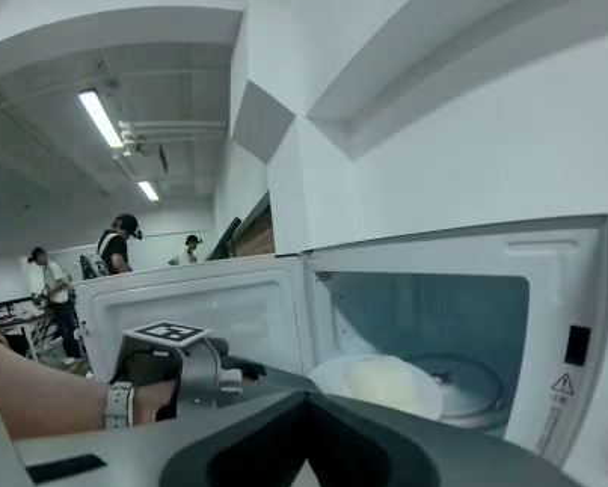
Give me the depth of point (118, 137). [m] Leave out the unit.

2.64

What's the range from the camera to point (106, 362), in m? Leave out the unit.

0.24

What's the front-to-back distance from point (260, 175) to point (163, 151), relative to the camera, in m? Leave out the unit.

2.04

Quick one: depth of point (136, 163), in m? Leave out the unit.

3.69

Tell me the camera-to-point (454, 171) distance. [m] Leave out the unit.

0.46

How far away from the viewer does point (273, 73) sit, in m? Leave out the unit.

0.74

